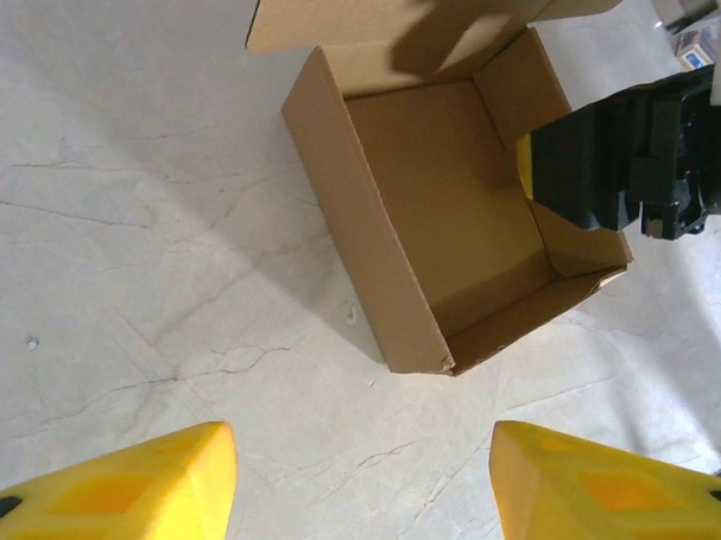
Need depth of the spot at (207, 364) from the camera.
Looks like 8.0 in.
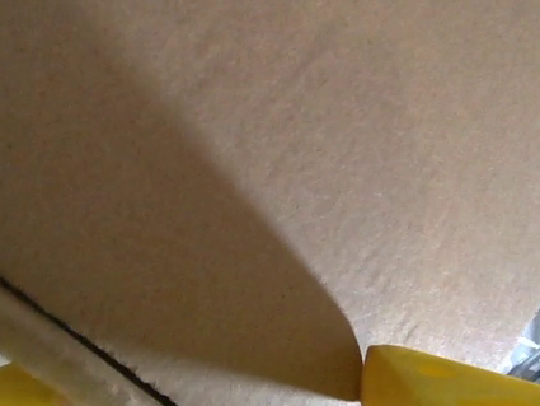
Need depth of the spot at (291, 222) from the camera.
Looks like 3.4 in.
